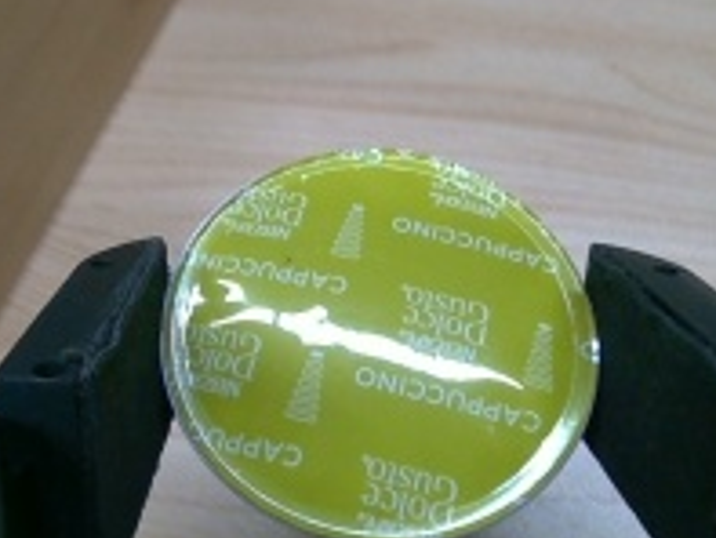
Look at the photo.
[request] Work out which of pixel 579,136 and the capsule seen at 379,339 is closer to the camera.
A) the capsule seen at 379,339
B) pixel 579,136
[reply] A) the capsule seen at 379,339
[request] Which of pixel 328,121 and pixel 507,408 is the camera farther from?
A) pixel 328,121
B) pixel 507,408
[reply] A) pixel 328,121
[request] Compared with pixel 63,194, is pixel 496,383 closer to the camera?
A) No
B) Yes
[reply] B) Yes
